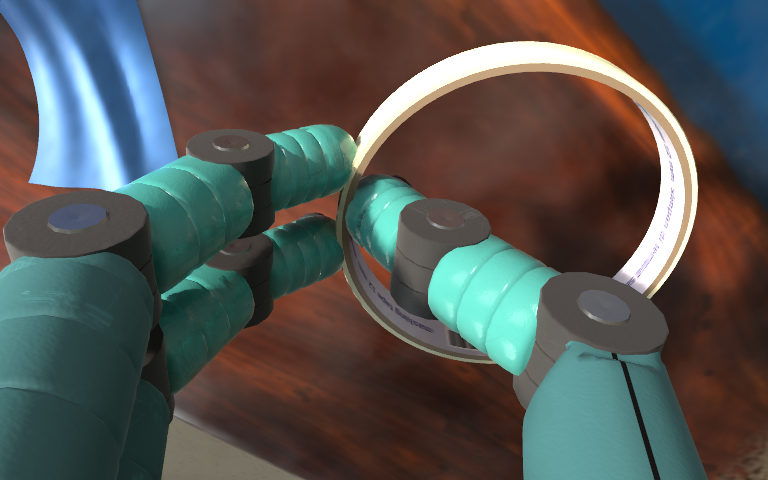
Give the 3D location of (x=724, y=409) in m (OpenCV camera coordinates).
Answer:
(0.152, 0.075, 0.240)

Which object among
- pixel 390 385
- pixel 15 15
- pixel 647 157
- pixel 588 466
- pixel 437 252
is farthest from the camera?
pixel 390 385

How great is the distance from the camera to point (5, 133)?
17.2cm

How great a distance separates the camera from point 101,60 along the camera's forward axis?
0.510 feet

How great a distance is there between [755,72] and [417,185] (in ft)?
0.347

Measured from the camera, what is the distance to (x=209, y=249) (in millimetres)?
89

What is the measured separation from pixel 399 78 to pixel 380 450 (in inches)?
6.99

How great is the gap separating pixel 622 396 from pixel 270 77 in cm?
13.2

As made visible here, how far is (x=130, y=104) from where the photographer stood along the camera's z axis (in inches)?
6.46

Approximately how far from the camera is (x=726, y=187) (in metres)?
0.180

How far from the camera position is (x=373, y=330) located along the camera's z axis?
216 mm

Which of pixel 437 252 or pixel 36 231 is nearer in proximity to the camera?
pixel 36 231

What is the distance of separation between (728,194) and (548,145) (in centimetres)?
6.6

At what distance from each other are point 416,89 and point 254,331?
0.461 feet

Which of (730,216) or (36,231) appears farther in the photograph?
(730,216)

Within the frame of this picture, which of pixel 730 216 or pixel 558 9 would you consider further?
pixel 730 216

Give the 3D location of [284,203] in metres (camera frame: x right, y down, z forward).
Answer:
(-0.020, -0.007, 0.107)

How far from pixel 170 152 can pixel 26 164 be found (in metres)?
0.049

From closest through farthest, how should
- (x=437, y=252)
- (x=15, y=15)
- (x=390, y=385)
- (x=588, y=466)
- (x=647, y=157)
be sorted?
(x=588, y=466) < (x=437, y=252) < (x=15, y=15) < (x=647, y=157) < (x=390, y=385)

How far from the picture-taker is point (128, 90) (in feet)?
0.533

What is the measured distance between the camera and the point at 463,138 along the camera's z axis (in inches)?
6.75

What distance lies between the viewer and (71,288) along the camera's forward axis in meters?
0.061

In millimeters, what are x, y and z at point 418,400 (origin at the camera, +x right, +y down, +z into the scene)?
(15, 71, 238)
